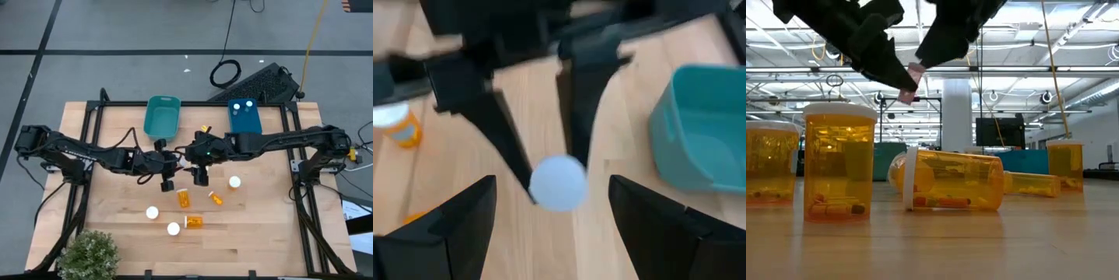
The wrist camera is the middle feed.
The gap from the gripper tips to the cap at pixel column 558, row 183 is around 0.9 cm.
